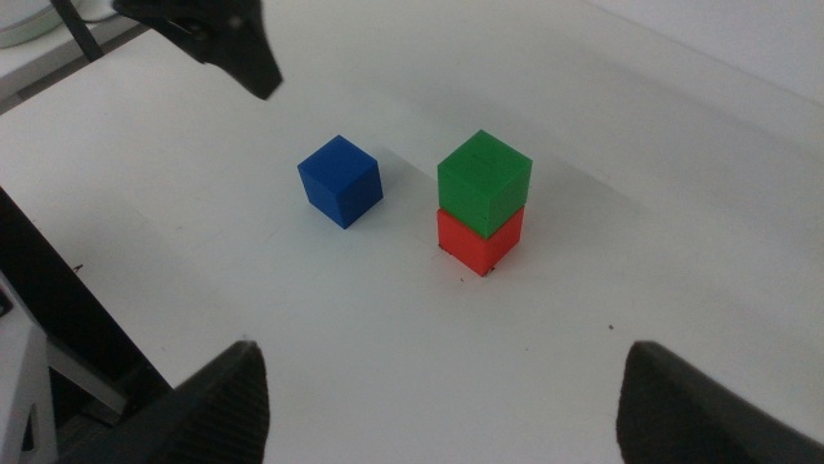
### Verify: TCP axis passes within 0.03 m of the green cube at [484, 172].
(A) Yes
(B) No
B

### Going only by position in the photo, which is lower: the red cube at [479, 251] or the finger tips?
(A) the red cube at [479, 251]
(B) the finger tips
B

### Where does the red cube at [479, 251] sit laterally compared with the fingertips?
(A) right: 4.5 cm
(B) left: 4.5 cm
A

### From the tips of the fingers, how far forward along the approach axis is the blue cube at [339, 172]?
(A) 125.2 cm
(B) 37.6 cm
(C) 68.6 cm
B

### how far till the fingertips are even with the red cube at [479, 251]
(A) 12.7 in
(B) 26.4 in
A

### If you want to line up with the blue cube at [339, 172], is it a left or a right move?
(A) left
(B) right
A

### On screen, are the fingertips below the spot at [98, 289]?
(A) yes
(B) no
A

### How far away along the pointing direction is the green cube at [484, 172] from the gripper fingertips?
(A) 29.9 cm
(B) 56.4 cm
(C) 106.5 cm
A

